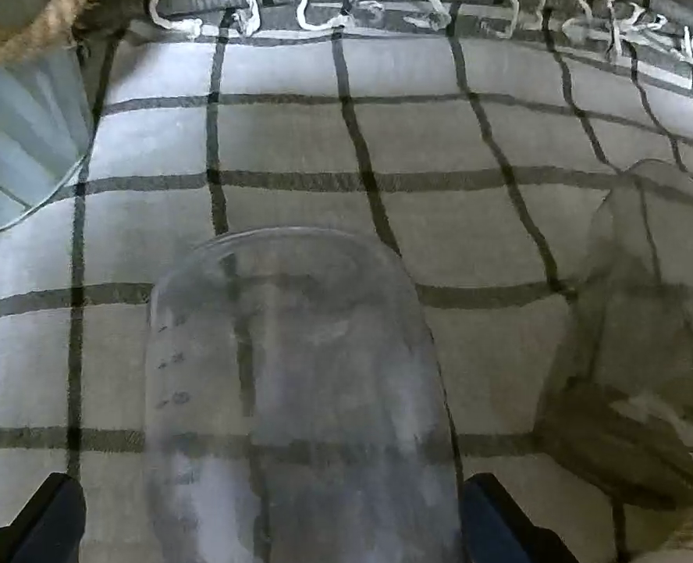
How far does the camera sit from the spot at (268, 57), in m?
0.223
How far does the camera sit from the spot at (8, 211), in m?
0.165
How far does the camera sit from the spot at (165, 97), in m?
0.208
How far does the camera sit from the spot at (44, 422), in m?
0.133
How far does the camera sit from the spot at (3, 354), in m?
0.143
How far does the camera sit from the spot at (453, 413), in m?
0.145
